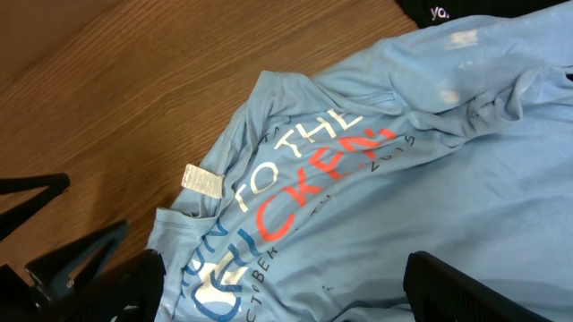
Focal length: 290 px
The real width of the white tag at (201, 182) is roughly 2.5 centimeters.
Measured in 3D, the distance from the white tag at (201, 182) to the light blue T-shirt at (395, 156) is 20.4 centimeters.
